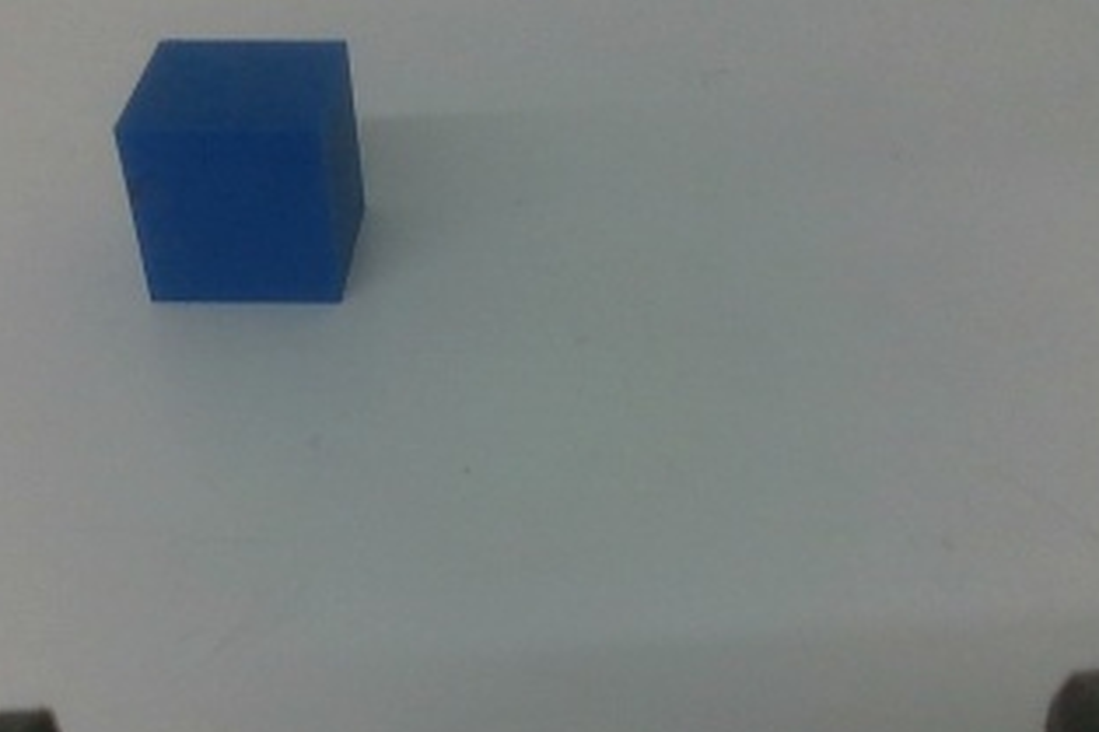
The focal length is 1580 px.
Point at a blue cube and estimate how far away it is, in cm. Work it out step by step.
Position in the image: (246, 166)
Opposite edges: (239, 40), (239, 302)
Size in the image = 302 − 40 = 262 px
Physical size ≈ 6.6 cm
Depth = focal length × physical size ÷ size in the image = 1580 × 6.6 ÷ 262 = 39.8 cm
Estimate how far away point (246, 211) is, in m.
0.380
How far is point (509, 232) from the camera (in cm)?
42.6
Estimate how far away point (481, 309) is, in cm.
39.7
